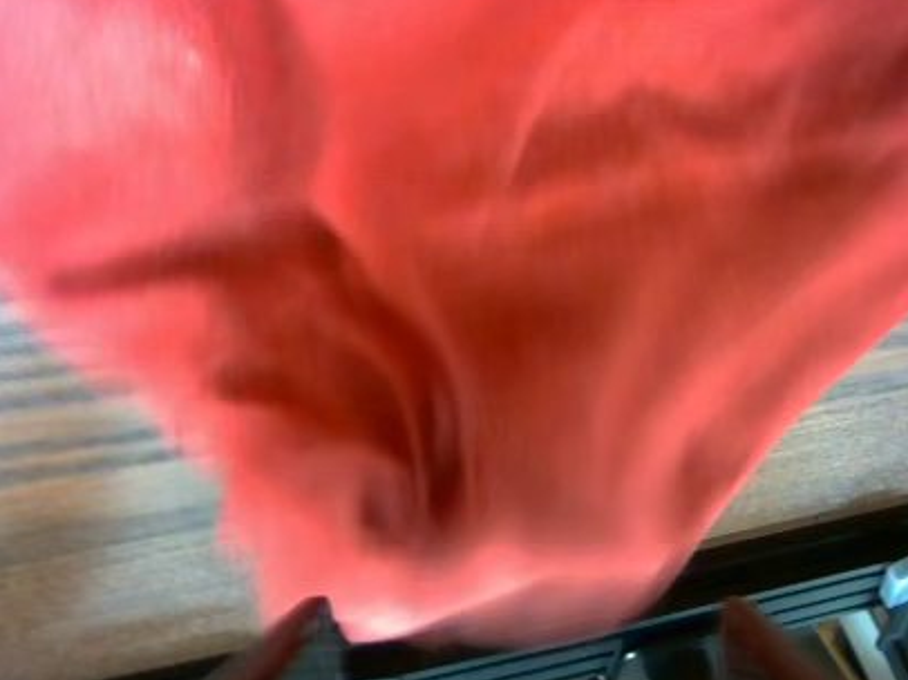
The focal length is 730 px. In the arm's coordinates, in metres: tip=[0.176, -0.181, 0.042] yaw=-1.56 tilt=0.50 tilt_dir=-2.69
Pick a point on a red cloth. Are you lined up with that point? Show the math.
Red cloth: pixel (479, 231)
Going straight down, the gripper lands at: (458, 320)
Gap right in the picture ≈ 0.005 m
Gap up in the picture ≈ 0.019 m
Picture right, in the arm's axes = (cos(yaw), sin(yaw)) = (cos(-1.56), sin(-1.56)) = (0.011, -1.000)
Picture up, in the arm's axes = (-sin(yaw), cos(yaw)) = (1.000, 0.011)
Move = gap right · picture right + gap up · picture up = 0.005 · (0.011, -1.000) + 0.019 · (1.000, 0.011) = (0.019, -0.005) m
Target = tip + move = (0.176, -0.181) + (0.019, -0.005) = (0.195, -0.186) m
Distance to move = √(0.019² + (-0.005)²) = 0.01965 m
Lined up (within 0.02 m)? 0.01965 < 0.02, so yes
